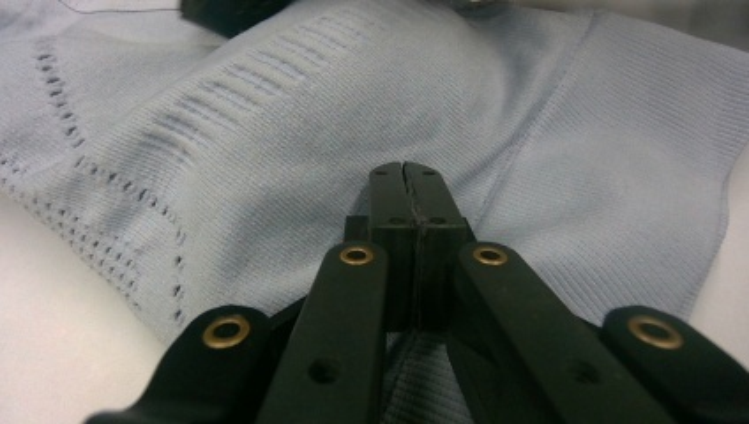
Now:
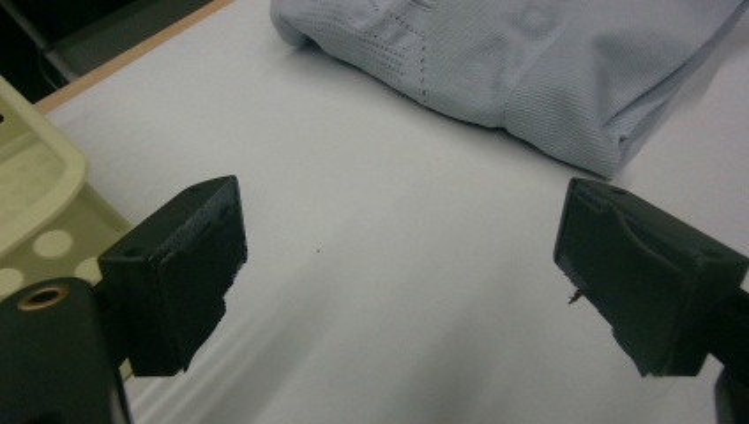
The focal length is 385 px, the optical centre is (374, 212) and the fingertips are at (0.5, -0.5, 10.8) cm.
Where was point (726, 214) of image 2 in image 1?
out of view
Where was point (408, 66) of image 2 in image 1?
[148, 294]
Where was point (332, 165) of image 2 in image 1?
out of view
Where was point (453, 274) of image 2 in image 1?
out of view
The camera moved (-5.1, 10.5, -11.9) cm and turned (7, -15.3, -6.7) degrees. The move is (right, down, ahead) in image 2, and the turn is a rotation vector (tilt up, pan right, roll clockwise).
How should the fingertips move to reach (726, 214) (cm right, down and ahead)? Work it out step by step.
Same point in image 1: out of view, so can't triangulate
Depth by eye ≈ 15.2 cm
Right of the camera ≈ 14.1 cm
Down from the camera ≈ 0.1 cm
Offset = (right, down, depth) - fingertips = (14.1, 0.1, 15.2) - (0.5, -0.5, 10.8) = (13.6, 0.6, 4.4) cm
Is that point where the fingertips would close? no
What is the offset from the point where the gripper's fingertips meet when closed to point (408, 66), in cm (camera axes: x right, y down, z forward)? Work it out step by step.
Same point in image 1: (148, 294)
Lens distortion: small
With the camera's turn undone = (148, 294) rotated by (-7, 15.3, 6.7) degrees = (256, 313)
Disparity in y = 313 - 66 = 247 px
Pixels from centre = 313 - 212 = 101 px
Depth = (focal length * move down - pixels from centre * move ahead) / disparity = (385 * 10.5 - 101 * (-11.9)) / 247 = (4042.5 - (-1201.9)) / 247 = 5244.4 / 247 = 21.2 cm
Right of the camera = (x - centre x) * depth / focal length = (408 - 374) * 21.2 / 385 = 1.9 cm
Down from the camera = (y - centre y) * depth / focal length = (66 - 212) * 21.2 / 385 = -8.0 cm
Offset = (right, down, depth) - fingertips = (1.9, -8.0, 21.2) - (0.5, -0.5, 10.8) = (1.4, -7.5, 10.4) cm
Is that point where the fingertips would close? no
